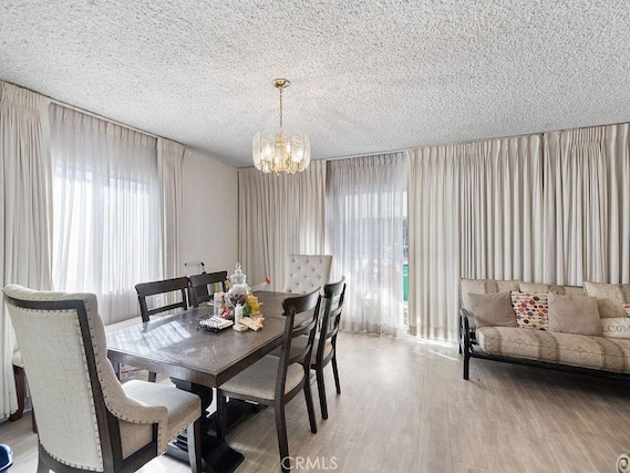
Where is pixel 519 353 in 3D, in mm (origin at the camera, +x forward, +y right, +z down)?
(2743, 1818, 1047)

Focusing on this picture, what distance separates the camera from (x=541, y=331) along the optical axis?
2.89m

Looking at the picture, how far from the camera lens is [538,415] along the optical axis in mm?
2345

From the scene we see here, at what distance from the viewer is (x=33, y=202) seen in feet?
7.49

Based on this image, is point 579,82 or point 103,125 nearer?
point 579,82

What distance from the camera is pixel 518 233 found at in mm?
3597

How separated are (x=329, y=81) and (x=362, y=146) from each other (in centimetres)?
177

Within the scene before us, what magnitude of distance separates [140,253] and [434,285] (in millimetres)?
3582

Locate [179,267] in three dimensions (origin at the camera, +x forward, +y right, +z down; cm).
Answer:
(367, -169, 39)

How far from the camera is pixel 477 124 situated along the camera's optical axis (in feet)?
10.5

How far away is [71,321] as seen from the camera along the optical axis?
3.42 ft

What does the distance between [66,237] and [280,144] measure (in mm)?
2073

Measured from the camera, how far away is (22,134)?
87.8 inches

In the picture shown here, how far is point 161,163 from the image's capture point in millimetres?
3425

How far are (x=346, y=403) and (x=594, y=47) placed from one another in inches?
117

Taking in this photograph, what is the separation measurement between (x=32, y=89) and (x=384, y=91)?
279 centimetres

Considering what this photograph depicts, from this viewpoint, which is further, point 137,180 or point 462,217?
point 462,217

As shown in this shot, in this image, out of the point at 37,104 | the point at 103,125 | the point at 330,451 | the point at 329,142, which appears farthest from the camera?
the point at 329,142

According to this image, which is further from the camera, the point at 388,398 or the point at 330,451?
the point at 388,398

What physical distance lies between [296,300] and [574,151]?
367cm

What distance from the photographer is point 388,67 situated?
210 cm

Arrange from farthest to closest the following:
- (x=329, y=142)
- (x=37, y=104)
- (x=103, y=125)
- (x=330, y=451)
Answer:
(x=329, y=142) > (x=103, y=125) > (x=37, y=104) > (x=330, y=451)

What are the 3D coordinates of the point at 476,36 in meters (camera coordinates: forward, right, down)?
(1.80, 0.94, -1.18)
